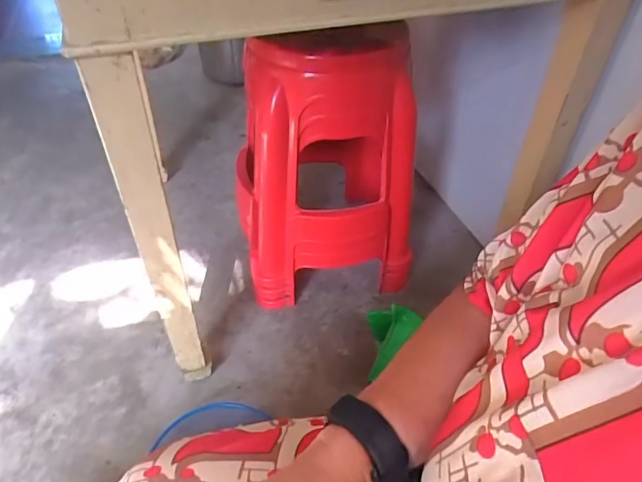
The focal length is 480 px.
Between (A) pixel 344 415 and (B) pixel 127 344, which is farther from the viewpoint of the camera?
(B) pixel 127 344

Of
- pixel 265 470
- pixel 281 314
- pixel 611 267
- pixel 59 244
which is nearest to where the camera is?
pixel 611 267

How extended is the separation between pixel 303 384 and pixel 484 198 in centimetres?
92.4

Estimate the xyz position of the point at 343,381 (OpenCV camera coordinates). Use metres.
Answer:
(0.047, 0.287, 0.983)

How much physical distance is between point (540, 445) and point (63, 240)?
139.6 centimetres

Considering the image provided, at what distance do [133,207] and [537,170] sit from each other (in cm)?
75.5

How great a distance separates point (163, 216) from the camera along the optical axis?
678 mm

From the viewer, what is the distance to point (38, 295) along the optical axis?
117.7 centimetres

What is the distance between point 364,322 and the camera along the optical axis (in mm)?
1127

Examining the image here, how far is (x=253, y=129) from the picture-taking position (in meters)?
1.11

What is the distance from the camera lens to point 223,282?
1230 mm

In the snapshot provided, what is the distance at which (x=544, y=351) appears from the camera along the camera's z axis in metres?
0.22

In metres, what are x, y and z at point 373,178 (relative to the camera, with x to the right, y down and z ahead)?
(0.142, -0.171, 1.309)

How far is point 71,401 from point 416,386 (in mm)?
862

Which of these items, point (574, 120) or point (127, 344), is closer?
point (574, 120)

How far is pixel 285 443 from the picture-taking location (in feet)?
1.30

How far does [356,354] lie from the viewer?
3.437 feet

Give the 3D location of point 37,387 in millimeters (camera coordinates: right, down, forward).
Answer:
(-580, 301, 986)

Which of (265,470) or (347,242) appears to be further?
(347,242)

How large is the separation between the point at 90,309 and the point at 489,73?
44.31 inches

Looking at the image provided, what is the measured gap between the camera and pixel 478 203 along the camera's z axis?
1571 mm

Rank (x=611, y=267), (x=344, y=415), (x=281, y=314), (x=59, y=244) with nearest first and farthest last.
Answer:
(x=611, y=267) → (x=344, y=415) → (x=281, y=314) → (x=59, y=244)

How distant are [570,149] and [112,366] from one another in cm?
102.4
